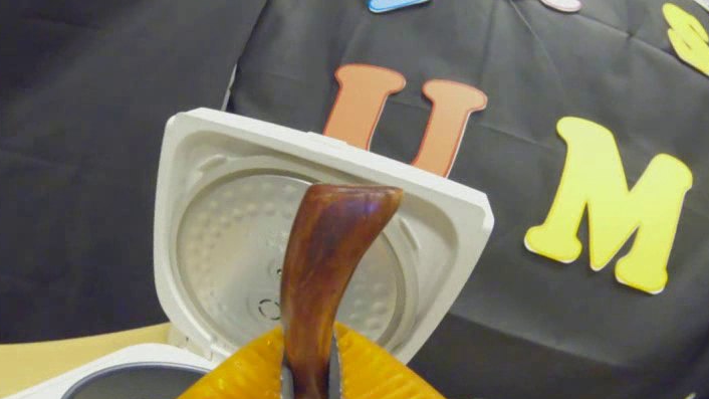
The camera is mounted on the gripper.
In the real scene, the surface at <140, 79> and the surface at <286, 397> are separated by 714 millimetres, point to point.
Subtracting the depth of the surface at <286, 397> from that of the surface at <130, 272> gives 556 millimetres.
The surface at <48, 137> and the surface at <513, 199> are 920 millimetres apart.
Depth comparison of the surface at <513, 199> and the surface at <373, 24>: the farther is the surface at <373, 24>.
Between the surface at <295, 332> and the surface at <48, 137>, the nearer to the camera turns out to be the surface at <295, 332>.
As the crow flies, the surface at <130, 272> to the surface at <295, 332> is 770 millimetres.
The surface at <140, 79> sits 527 millimetres from the camera.
